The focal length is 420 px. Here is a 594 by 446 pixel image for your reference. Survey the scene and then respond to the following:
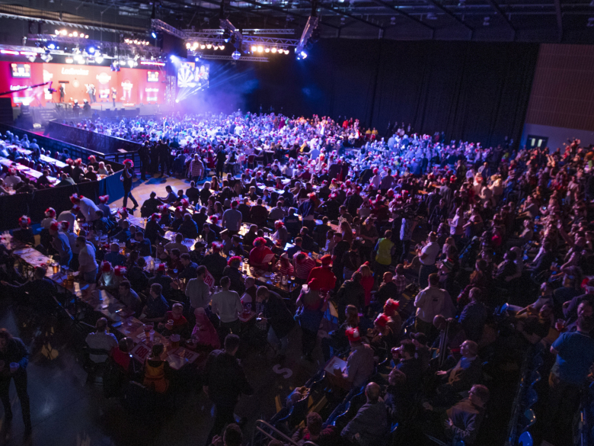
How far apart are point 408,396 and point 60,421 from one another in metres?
3.98

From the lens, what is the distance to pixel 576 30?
21.6 metres

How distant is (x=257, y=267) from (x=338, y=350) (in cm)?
227

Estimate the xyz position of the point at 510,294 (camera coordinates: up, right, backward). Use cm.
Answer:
(-125, 370, -774)

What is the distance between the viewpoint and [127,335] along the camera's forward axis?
5.38 meters

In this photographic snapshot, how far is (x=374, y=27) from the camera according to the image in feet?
88.5

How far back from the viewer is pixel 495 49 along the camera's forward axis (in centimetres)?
2355

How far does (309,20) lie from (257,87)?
73.2 feet

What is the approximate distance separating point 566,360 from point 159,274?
5.43m

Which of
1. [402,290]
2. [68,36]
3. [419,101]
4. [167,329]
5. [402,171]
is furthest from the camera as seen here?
[419,101]

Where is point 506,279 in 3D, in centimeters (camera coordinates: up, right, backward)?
(-97, 357, -760)

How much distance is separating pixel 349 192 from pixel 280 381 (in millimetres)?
7080

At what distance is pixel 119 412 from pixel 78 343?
1.54 metres

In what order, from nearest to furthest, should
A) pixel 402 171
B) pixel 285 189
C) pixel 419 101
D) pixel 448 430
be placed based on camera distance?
pixel 448 430, pixel 285 189, pixel 402 171, pixel 419 101

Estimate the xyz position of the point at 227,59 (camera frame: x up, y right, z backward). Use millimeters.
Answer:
(12887, -5576, -33110)

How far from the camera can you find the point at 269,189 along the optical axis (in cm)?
1366

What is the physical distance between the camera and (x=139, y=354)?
509 centimetres

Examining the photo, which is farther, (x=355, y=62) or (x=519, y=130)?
(x=355, y=62)

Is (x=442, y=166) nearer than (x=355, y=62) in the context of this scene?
Yes

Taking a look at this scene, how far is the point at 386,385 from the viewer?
501cm

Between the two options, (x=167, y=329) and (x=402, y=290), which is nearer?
(x=167, y=329)

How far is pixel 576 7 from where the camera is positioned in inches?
745

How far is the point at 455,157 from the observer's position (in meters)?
20.7
